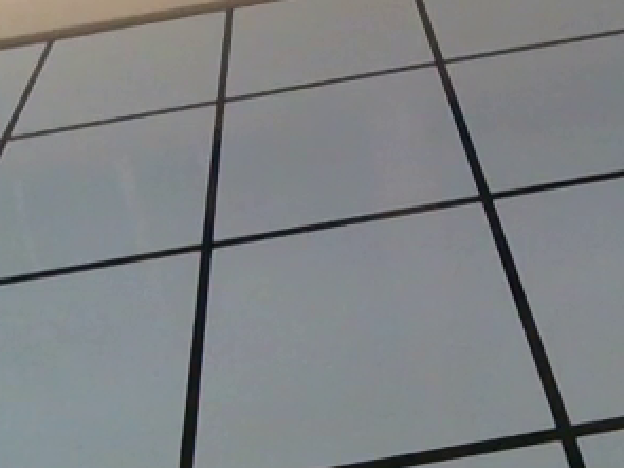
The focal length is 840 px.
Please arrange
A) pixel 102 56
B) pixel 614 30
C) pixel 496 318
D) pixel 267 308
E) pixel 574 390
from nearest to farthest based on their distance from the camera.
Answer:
1. pixel 574 390
2. pixel 496 318
3. pixel 267 308
4. pixel 614 30
5. pixel 102 56

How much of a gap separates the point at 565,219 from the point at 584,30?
0.440 ft

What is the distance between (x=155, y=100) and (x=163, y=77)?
2.1 cm

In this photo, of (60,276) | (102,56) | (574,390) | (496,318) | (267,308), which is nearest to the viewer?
(574,390)

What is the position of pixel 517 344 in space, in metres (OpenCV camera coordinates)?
(0.059, 0.032, 0.240)

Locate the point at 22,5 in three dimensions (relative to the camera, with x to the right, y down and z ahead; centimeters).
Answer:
(-16.6, -13.1, 48.3)

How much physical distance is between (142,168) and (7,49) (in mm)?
200

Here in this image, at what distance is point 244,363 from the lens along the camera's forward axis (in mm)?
255

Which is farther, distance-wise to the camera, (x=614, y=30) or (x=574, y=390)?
(x=614, y=30)

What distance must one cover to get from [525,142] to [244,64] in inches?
5.96

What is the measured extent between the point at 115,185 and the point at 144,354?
98 mm

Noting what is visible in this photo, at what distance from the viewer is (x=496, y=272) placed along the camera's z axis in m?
0.264

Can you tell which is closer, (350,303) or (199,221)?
(350,303)

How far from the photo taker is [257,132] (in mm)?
353

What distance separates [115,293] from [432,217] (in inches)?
4.39

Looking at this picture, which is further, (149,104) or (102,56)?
(102,56)

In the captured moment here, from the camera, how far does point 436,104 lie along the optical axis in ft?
1.131

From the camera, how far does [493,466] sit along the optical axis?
21.1cm

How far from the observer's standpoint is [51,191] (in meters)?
0.346

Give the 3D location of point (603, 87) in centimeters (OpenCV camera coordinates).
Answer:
(12.0, -6.0, 33.2)

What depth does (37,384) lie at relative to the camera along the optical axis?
265mm

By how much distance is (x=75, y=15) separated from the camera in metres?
0.488

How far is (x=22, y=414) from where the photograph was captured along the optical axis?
0.842 ft
